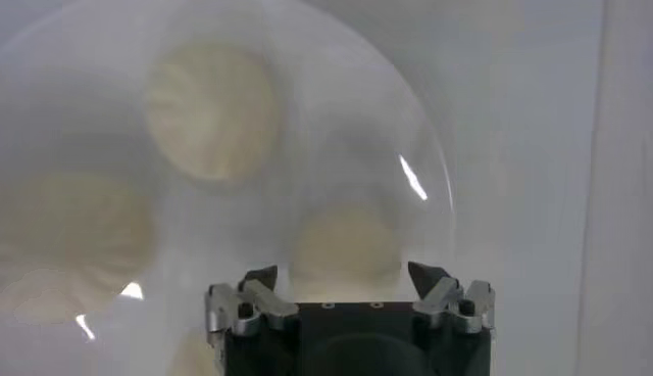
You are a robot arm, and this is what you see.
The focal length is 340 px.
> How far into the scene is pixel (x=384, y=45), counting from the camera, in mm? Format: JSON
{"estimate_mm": 254}
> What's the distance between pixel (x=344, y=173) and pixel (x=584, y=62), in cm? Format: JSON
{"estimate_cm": 27.0}
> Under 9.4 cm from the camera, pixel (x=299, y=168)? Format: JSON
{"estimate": false}
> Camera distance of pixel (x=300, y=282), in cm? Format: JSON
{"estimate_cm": 25.2}
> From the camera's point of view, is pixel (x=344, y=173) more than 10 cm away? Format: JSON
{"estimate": true}
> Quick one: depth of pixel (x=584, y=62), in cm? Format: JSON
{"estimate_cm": 31.9}
